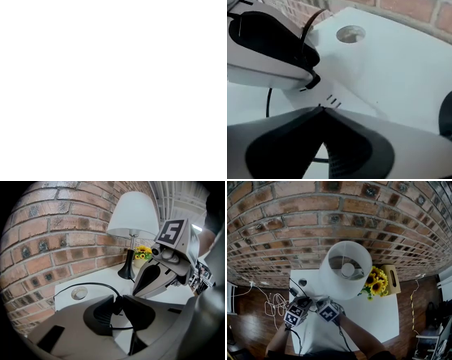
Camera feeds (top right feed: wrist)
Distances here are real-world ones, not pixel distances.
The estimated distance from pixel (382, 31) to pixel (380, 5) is 7.1 centimeters.
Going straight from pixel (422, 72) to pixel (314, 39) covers 19.8 centimeters.
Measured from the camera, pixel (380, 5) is 21.7 centimeters away.
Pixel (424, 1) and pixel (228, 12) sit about 27.7 centimeters from each other.
